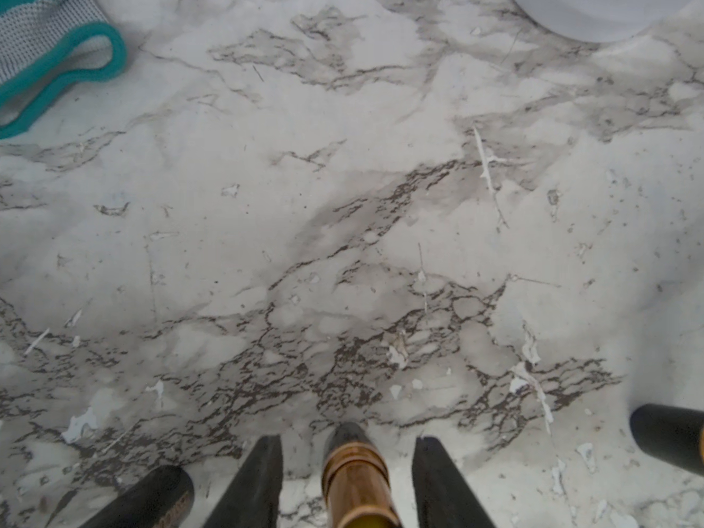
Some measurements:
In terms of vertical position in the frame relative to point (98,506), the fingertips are further up.
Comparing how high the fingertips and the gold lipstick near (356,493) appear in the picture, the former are higher.
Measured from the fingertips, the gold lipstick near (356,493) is 15 mm away.
